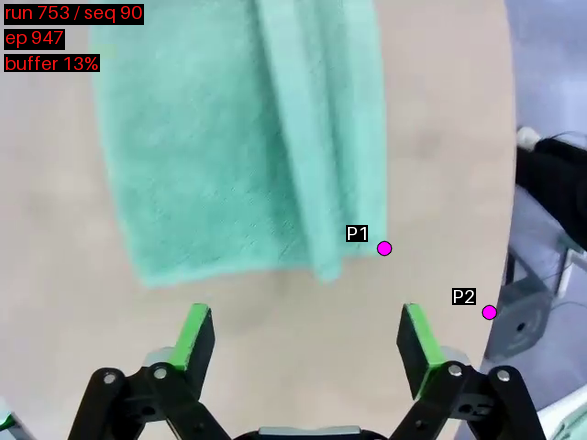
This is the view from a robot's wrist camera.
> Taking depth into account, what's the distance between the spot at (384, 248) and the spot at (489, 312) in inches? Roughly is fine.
The distance separating the spot at (384, 248) and the spot at (489, 312) is roughly 5in.
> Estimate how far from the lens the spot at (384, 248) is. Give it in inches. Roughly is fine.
The camera is separated from the spot at (384, 248) by 9in.
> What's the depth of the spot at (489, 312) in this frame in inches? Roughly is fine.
The camera is separated from the spot at (489, 312) by 10in.
